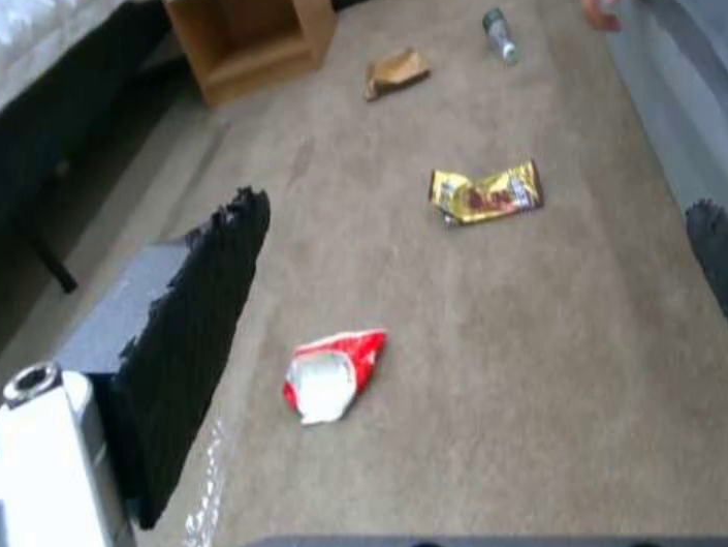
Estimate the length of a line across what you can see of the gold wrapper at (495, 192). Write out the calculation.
Actual size ≈ 19.8 cm
Endpoints: (430, 199), (540, 188)
Size in pixels = √((540 − 430)² + (199 − 188)²) = 111 px
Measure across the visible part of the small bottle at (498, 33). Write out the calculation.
Actual size ≈ 14.3 cm
Endpoints: (489, 10), (510, 62)
Size in pixels = √((510 − 489)² + (62 − 10)²) = 56 px
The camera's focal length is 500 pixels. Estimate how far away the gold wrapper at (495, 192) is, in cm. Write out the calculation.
Depth = focal length × actual size ÷ size in pixels = 500 × 19.8 ÷ 111 = 89.2 cm
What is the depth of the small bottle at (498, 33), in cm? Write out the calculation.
Depth = focal length × actual size ÷ size in pixels = 500 × 14.3 ÷ 56 = 127.7 cm
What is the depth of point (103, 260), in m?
1.22
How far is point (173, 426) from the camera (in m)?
0.08
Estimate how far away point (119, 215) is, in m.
1.34
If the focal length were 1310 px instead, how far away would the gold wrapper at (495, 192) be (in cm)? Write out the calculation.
Depth = focal length × actual size ÷ size in pixels = 1310 × 19.8 ÷ 111 = 233.7 cm
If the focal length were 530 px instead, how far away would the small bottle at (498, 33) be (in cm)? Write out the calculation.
Depth = focal length × actual size ÷ size in pixels = 530 × 14.3 ÷ 56 = 135.3 cm
